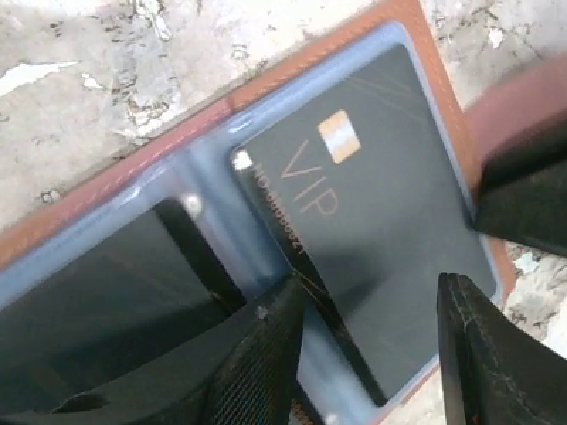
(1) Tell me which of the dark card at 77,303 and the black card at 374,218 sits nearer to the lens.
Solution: the dark card
